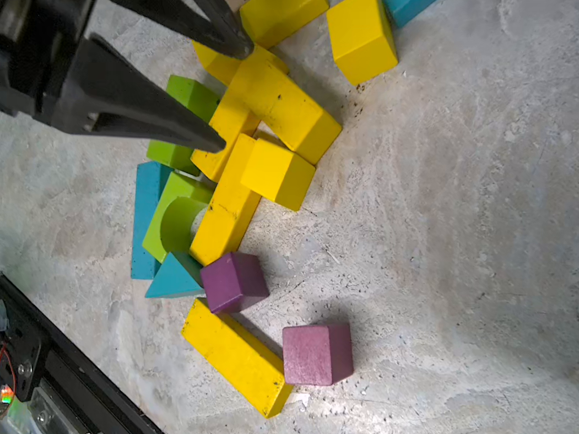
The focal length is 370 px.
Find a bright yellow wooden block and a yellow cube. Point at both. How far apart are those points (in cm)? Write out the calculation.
Bright yellow wooden block: at (232, 350), depth ~ 24.8 cm
Yellow cube: at (280, 174), depth ~ 22.5 cm
Offset in the image plane ~ 10.9 cm
Depth offset = 24.8 - 22.5 = 2.3 cm
Distance = sqrt(offset in the image plane**2 + depth offset**2) = sqrt(10.9**2 + 2.3**2) = 11.1 cm
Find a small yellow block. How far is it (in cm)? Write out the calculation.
Position in the image: (361, 31)
Edges: (332, 46), (389, 25)
Size in the image = sqrt((389 - 332)**2 + (46 - 25)**2) = 61 px
True size ~ 3.2 cm
Distance = focal length * true size / size in the image = 370 * 3.2 / 61 = 19.4 cm
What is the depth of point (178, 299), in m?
0.294
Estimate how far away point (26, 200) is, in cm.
42.1
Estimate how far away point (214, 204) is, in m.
0.266
